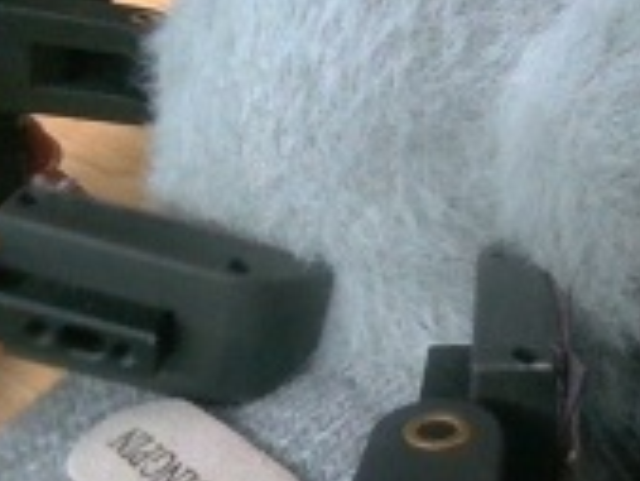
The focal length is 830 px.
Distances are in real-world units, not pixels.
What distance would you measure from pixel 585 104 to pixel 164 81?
0.071 metres

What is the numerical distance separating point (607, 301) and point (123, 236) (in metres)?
0.063

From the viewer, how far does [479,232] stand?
0.327ft

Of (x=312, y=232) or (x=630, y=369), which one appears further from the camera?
(x=312, y=232)

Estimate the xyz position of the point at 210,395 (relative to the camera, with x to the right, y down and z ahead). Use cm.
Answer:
(-1.2, 1.8, 10.1)

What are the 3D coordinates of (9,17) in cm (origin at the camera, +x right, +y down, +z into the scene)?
(-5.0, -3.7, 15.2)

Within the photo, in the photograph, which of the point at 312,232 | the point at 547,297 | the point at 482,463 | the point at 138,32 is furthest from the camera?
the point at 138,32

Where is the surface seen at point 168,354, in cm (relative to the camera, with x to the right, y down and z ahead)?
(-1.8, 1.4, 10.5)

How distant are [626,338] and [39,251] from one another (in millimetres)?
74

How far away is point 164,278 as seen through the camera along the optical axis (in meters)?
0.112

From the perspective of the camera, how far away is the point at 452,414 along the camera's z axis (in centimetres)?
6.9

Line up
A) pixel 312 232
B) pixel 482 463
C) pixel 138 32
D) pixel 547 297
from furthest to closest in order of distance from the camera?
pixel 138 32 > pixel 312 232 > pixel 547 297 > pixel 482 463

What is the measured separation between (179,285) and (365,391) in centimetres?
2.7

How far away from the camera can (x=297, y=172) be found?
0.109m

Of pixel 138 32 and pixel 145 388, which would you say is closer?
pixel 145 388

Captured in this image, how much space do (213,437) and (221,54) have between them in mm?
48

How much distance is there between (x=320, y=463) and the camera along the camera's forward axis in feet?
0.335

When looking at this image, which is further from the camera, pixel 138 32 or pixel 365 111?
pixel 138 32

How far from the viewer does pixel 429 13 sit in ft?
0.322

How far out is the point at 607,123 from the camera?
85 millimetres

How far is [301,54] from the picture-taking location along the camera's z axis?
4.09 inches

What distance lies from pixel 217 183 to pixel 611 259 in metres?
0.056

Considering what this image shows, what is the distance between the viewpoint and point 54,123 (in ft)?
0.816
